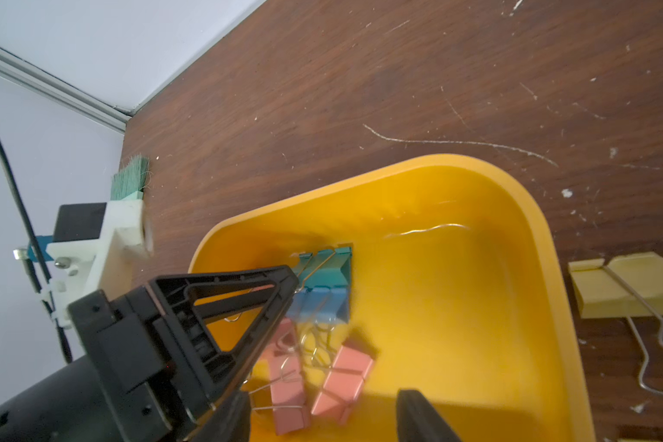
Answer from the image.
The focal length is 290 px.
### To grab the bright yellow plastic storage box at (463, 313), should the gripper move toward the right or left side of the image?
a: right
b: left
a

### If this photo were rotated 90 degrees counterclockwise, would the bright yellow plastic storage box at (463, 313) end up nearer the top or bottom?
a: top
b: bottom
a

